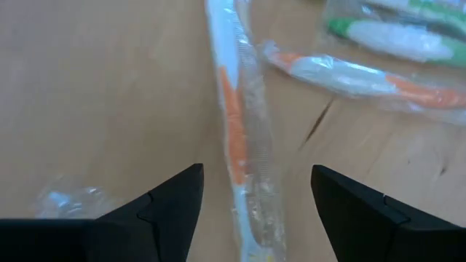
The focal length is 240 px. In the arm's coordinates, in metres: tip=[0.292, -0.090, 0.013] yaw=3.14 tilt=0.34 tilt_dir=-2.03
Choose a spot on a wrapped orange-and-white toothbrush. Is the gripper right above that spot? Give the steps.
Wrapped orange-and-white toothbrush: pixel (237, 124)
Where the gripper would land: (248, 166)
Gap right in the image: about -0.006 m
Gap up in the image: about 0.023 m
Image right, in the arm's axes = (cos(yaw), sin(yaw)) = (cos(3.14), sin(3.14)) = (-1.000, 0.002)
Image up, in the arm's axes = (-sin(yaw), cos(yaw)) = (-0.002, -1.000)
Move = gap right * image right + gap up * image up = -0.006 * (-1.000, 0.002) + 0.023 * (-0.002, -1.000) = (0.006, -0.023) m
Target = tip + move = (0.292, -0.090) + (0.006, -0.023) = (0.298, -0.113) m
Distance to move = sqrt(0.006^2 + (-0.023)^2) = 0.024 m
Lined up (within 0.02 m)? 0.024 >= 0.02, so no
